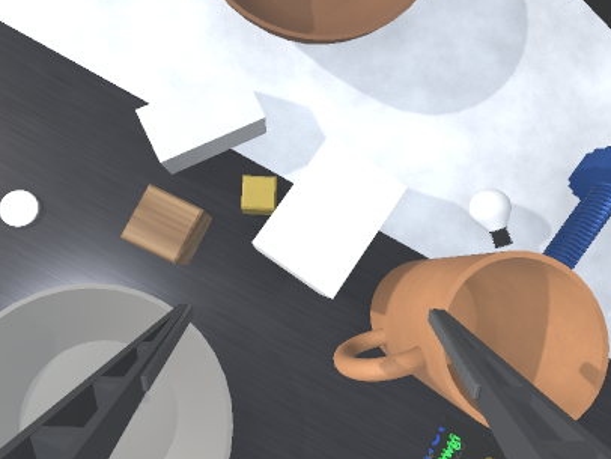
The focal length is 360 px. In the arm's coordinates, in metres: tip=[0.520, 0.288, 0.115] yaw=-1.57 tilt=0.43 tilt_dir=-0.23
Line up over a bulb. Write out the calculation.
Bulb: at (492, 214)
Where the gripper would land: (290, 293)
Gap right in the picture ≈ 0.131 m
Gap up in the picture ≈ 0.054 m
Picture right, in the arm's axes = (cos(yaw), sin(yaw)) = (cos(-1.57), sin(-1.57)) = (0.001, -1.000)
Picture up, in the arm's axes = (-sin(yaw), cos(yaw)) = (1.000, 0.001)
Move = gap right × picture right + gap up × picture up = 0.131 × (0.001, -1.000) + 0.054 × (1.000, 0.001) = (0.054, -0.131) m
Goal = tip + move = (0.520, 0.288) + (0.054, -0.131) = (0.574, 0.157) m
Length of the move = √(0.054² + (-0.131)²) = 0.142 m
Lined up before the move (within 0.02 m)? 0.142 ≥ 0.02, so no
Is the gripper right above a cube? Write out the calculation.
Cube: at (259, 194)
Where the gripper would land: (290, 293)
Gap right in the picture ≈ -0.021 m
Gap up in the picture ≈ 0.063 m
Picture right, in the arm's axes = (cos(yaw), sin(yaw)) = (cos(-1.57), sin(-1.57)) = (0.001, -1.000)
Picture up, in the arm's axes = (-sin(yaw), cos(yaw)) = (1.000, 0.001)
Move = gap right × picture right + gap up × picture up = -0.021 × (0.001, -1.000) + 0.063 × (1.000, 0.001) = (0.063, 0.021) m
Goal = tip + move = (0.520, 0.288) + (0.063, 0.021) = (0.583, 0.309) m
Length of the move = √(0.063² + 0.021²) = 0.066 m
Lined up (within 0.02 m)? 0.066 ≥ 0.02, so no
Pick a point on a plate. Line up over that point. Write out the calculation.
Plate: at (56, 358)
Where the gripper would land: (290, 293)
Gap right in the picture ≈ -0.145 m
Gap up in the picture ≈ -0.042 m
Picture right, in the arm's axes = (cos(yaw), sin(yaw)) = (cos(-1.57), sin(-1.57)) = (0.001, -1.000)
Picture up, in the arm's axes = (-sin(yaw), cos(yaw)) = (1.000, 0.001)
Move = gap right × picture right + gap up × picture up = -0.145 × (0.001, -1.000) + (-0.042) × (1.000, 0.001) = (-0.042, 0.145) m
Goal = tip + move = (0.520, 0.288) + (-0.042, 0.145) = (0.478, 0.433) m
Length of the move = √((-0.042)² + 0.145²) = 0.151 m
Lined up before the move (within 0.02 m)? 0.151 ≥ 0.02, so no
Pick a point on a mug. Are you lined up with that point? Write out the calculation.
Mug: at (498, 310)
Where the gripper would land: (290, 293)
Gap right in the picture ≈ 0.129 m
Gap up in the picture ≈ -0.008 m
Picture right, in the arm's axes = (cos(yaw), sin(yaw)) = (cos(-1.57), sin(-1.57)) = (0.001, -1.000)
Picture up, in the arm's axes = (-sin(yaw), cos(yaw)) = (1.000, 0.001)
Move = gap right × picture right + gap up × picture up = 0.129 × (0.001, -1.000) + (-0.008) × (1.000, 0.001) = (-0.008, -0.129) m
Goal = tip + move = (0.520, 0.288) + (-0.008, -0.129) = (0.512, 0.159) m
Length of the move = √((-0.008)² + (-0.129)²) = 0.129 m
Lined up (within 0.02 m)? 0.129 ≥ 0.02, so no
